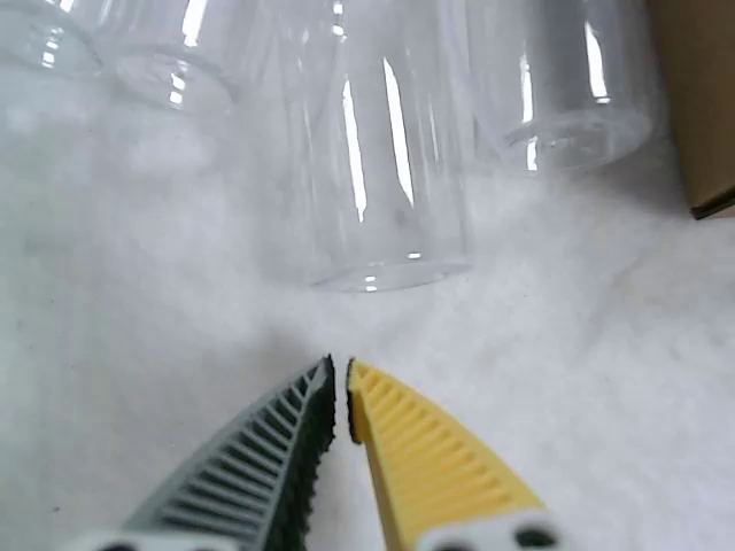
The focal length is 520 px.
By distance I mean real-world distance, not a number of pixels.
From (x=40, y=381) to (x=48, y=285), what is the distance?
32mm

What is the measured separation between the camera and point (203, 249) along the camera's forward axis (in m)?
0.172

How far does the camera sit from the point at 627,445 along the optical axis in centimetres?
14.6

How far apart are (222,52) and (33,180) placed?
8.1 cm

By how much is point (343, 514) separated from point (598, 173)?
0.420 feet

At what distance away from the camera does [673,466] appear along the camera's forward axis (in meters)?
0.143

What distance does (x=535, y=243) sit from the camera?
0.520 feet

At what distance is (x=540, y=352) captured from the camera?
0.153m

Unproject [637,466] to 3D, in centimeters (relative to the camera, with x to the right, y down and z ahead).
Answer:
(7.4, 5.3, 14.4)

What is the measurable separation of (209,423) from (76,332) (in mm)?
56

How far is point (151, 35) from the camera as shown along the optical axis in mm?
180

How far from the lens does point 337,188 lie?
0.168 metres

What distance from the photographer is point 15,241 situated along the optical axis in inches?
7.11

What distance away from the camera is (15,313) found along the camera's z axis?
17.7 centimetres

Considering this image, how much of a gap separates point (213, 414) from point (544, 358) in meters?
0.103

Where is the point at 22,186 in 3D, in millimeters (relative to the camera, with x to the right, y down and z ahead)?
(-123, -32, 183)

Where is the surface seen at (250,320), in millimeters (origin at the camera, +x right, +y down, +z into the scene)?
(-38, 14, 166)

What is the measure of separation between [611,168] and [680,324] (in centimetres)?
5.0
